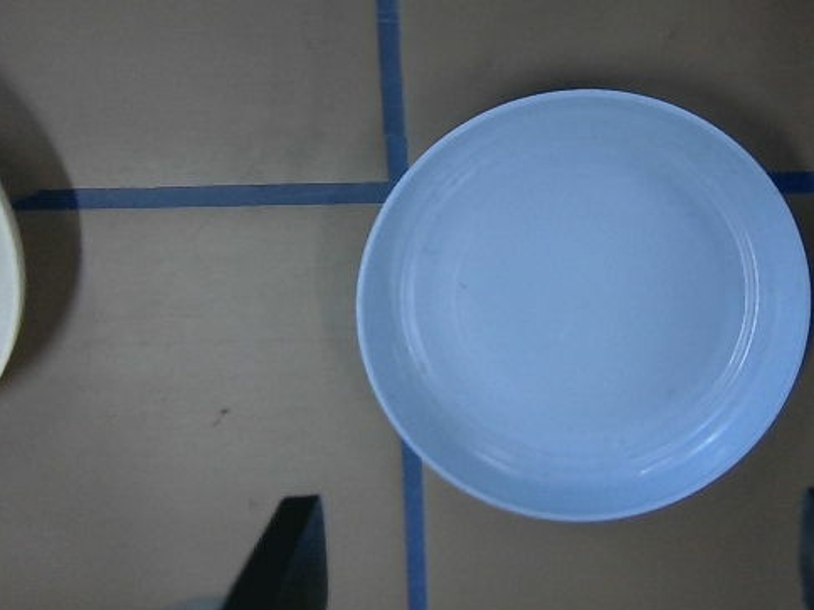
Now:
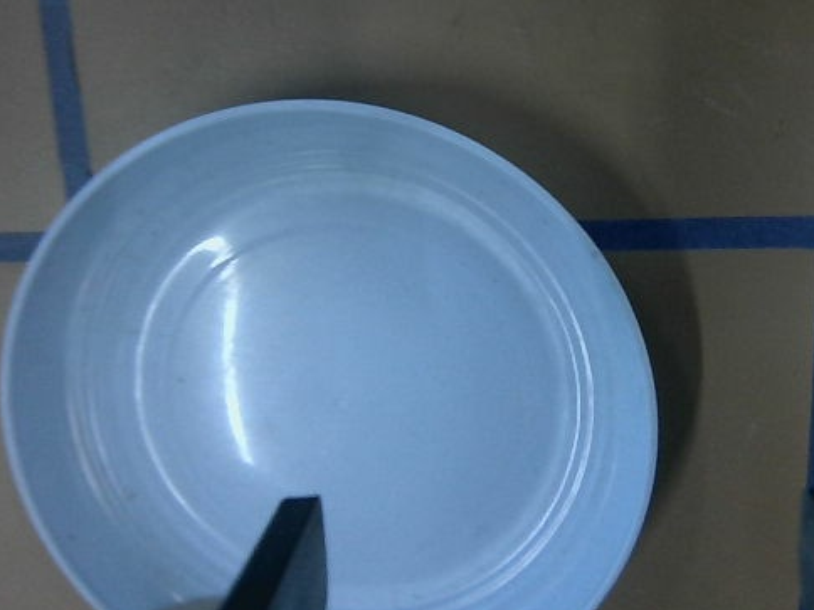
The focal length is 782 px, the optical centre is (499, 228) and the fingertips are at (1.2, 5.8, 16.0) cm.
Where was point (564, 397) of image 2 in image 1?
[735, 295]
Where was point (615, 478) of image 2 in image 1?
[772, 353]
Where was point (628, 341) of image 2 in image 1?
[789, 255]
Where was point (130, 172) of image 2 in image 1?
[453, 143]
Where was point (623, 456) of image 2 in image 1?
[780, 337]
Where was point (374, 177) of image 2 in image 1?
[611, 141]
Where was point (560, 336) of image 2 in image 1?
[736, 252]
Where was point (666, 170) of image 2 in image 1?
[812, 138]
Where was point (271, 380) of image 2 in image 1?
[526, 285]
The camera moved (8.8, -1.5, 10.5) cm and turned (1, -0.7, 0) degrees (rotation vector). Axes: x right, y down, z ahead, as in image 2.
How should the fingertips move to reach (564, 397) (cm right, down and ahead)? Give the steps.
Same point in image 1: (735, 295)
Lens distortion: small
Corrected for the turn = (735, 295) rotated by (-1, 0.7, 0) degrees = (746, 309)
Shift in x = 746 - 564 = 182 px
Pixels from centre = 746 - 499 = 247 px
Depth = (focal length * move right - pixels from centre * move ahead) / shift = (782 * 8.8 - 247 * 10.5) / 182 = (6881.6 - 2593.5) / 182 = 4288.1 / 182 = 23.6 cm
Right of the camera = (x - centre x) * depth / focal length = (564 - 499) * 23.6 / 782 = 2.0 cm
Down from the camera = (y - centre y) * depth / focal length = (397 - 228) * 23.6 / 782 = 5.1 cm
From the fingertips = (right, down, depth) - fingertips = (2.0, 5.1, 23.6) - (1.2, 5.8, 16.0) = (0.8, -0.7, 7.6) cm
Between the fingers? no
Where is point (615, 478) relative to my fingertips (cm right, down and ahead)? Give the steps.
Same point in image 1: (772, 353)
Lens distortion: small
Corrected for the turn = (772, 353) rotated by (-1, 0.7, 0) degrees = (784, 368)
Shift in x = 784 - 615 = 169 px
Pixels from centre = 784 - 499 = 285 px
Depth = (focal length * move right - pixels from centre * move ahead) / shift = (782 * 8.8 - 285 * 10.5) / 169 = (6881.6 - 2992.5) / 169 = 3889.1 / 169 = 23.0 cm
Right of the camera = (x - centre x) * depth / focal length = (615 - 499) * 23.0 / 782 = 3.4 cm
Down from the camera = (y - centre y) * depth / focal length = (478 - 228) * 23.0 / 782 = 7.4 cm
From the fingertips = (right, down, depth) - fingertips = (3.4, 7.4, 23.0) - (1.2, 5.8, 16.0) = (2.2, 1.6, 7.0) cm
Between the fingers? no
